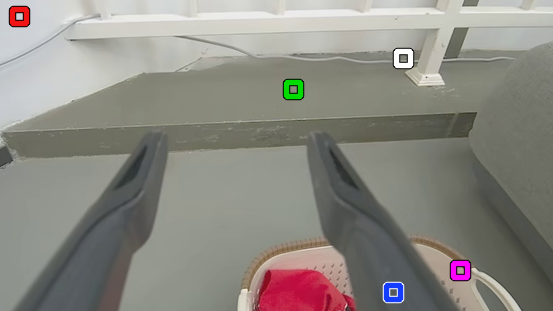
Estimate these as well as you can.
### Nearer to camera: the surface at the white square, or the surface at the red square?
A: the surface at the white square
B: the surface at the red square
B: the surface at the red square

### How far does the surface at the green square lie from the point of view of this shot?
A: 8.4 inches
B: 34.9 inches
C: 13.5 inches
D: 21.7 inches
B: 34.9 inches

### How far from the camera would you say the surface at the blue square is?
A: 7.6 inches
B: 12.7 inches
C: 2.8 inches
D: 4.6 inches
C: 2.8 inches

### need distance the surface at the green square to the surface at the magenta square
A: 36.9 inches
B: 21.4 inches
B: 21.4 inches

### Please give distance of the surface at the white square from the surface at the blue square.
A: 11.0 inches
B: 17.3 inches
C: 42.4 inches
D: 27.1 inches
C: 42.4 inches

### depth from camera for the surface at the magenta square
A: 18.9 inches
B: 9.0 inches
A: 18.9 inches

